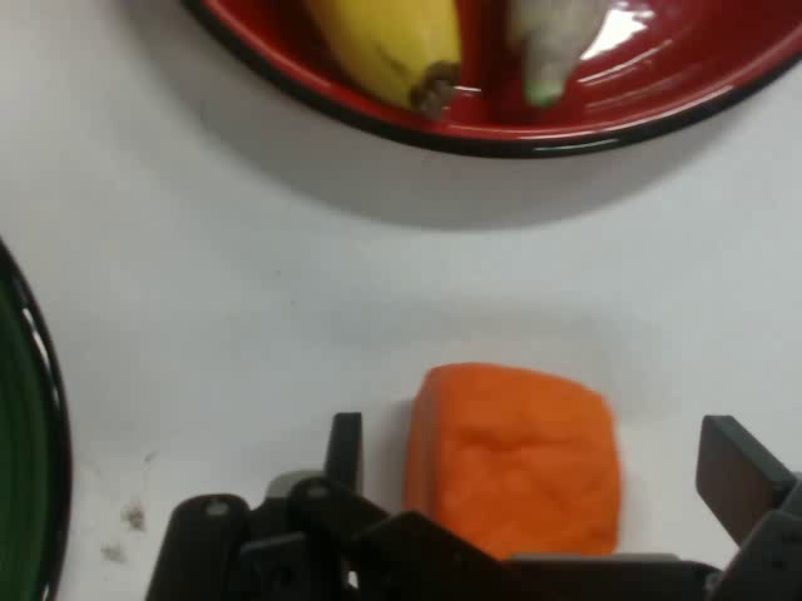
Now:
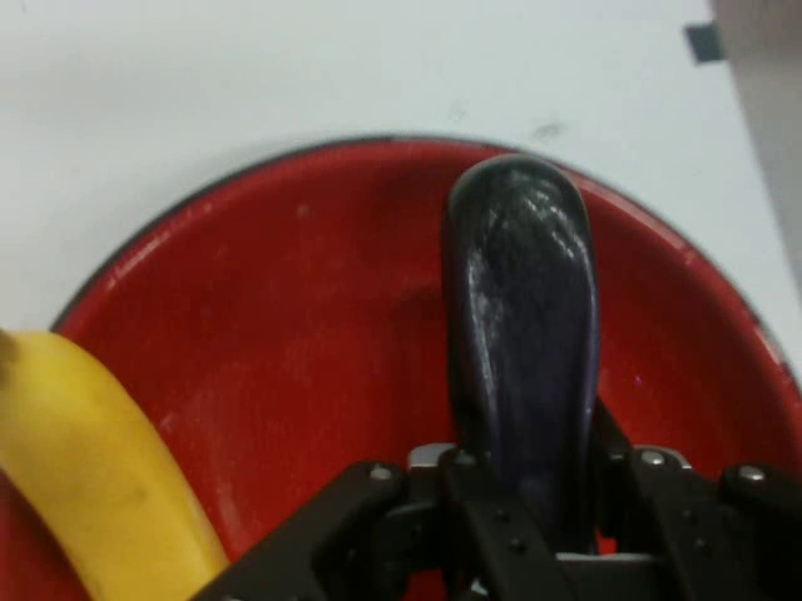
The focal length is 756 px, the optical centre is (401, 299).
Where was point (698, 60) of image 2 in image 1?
out of view
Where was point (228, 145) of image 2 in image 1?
out of view
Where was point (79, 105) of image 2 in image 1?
out of view
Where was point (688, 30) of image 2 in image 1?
out of view
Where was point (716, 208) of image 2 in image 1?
out of view
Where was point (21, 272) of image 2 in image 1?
out of view
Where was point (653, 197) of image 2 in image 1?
out of view
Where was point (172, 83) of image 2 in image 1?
out of view
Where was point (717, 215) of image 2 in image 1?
out of view
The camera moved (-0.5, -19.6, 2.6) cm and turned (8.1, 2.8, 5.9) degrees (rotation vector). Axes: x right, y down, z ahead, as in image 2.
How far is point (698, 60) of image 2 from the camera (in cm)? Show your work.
In image 1: out of view, so can't triangulate
Depth by eye ≈ 29.9 cm
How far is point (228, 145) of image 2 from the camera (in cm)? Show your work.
In image 1: out of view, so can't triangulate
Depth by eye ≈ 27.8 cm
